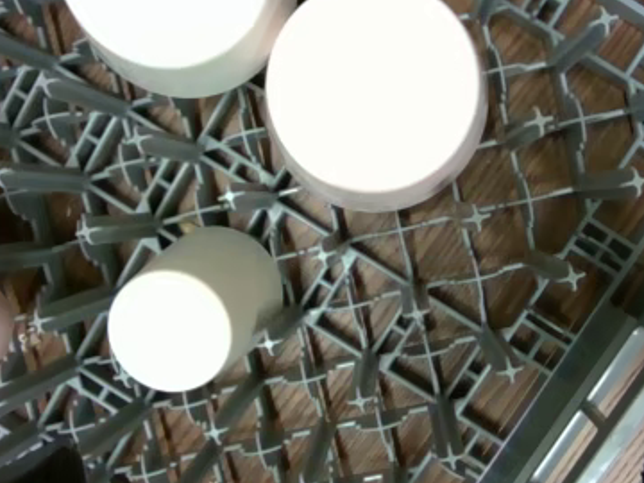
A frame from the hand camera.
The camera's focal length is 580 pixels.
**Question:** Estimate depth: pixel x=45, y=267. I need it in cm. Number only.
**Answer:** 37.7

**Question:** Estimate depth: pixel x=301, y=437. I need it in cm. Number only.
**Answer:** 37.1

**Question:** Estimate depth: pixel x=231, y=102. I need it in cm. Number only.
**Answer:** 36.2

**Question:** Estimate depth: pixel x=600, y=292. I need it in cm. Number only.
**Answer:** 33.6

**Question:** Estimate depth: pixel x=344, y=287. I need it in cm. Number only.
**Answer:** 35.7

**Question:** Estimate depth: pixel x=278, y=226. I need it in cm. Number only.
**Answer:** 36.0

